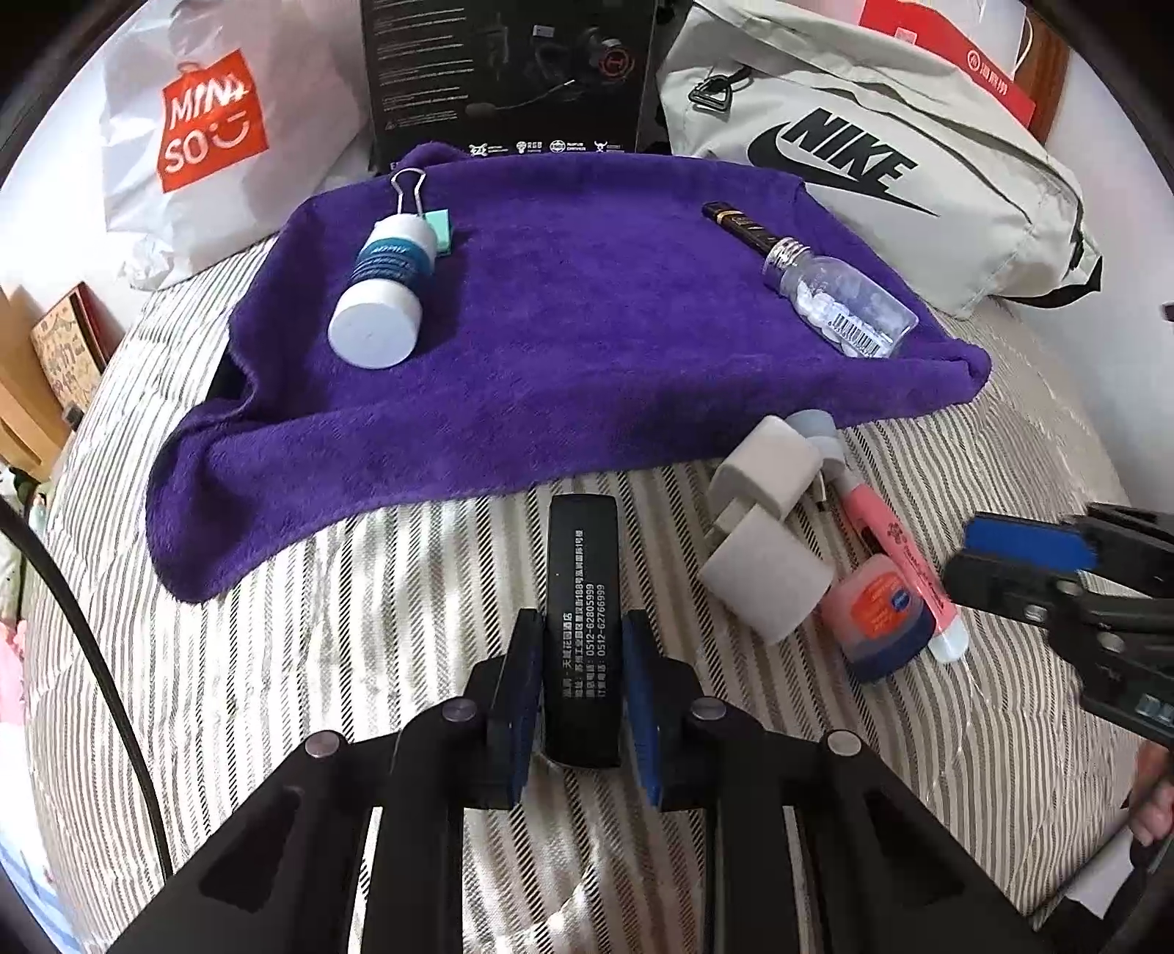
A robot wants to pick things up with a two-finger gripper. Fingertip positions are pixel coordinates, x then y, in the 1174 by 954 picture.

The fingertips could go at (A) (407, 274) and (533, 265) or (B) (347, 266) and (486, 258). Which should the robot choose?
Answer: B

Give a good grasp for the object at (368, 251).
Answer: [[317, 334], [477, 316]]

